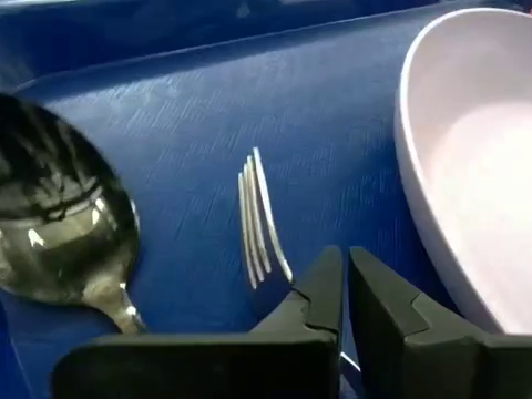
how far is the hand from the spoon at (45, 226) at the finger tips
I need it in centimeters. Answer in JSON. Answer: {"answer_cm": 8.6}
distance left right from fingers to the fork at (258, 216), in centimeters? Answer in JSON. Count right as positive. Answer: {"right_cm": -3.3}
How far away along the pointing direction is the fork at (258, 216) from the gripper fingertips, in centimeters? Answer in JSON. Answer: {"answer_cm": 2.5}
